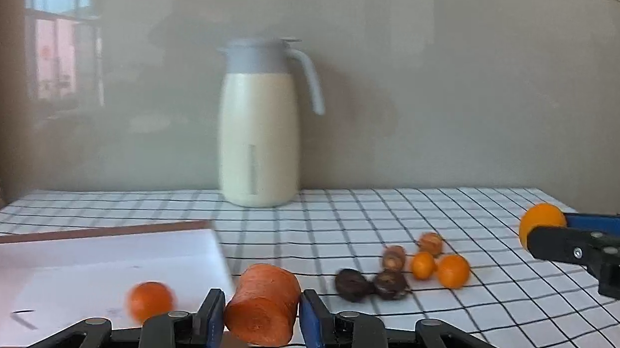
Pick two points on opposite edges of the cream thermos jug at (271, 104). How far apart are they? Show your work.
Physical size ~ 26.7 cm
Endpoints: (268, 206), (273, 39)
Size in the image = sqrt((273 - 268)**2 + (206 - 39)**2) = 167 px
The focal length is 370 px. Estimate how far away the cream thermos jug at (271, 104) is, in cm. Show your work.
Depth = focal length * physical size / size in the image = 370 * 26.7 / 167 = 59.2 cm
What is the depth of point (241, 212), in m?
0.59
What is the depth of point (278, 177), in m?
0.59
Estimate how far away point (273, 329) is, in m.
0.13
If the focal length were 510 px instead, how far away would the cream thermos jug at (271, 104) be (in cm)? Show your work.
Depth = focal length * physical size / size in the image = 510 * 26.7 / 167 = 81.5 cm
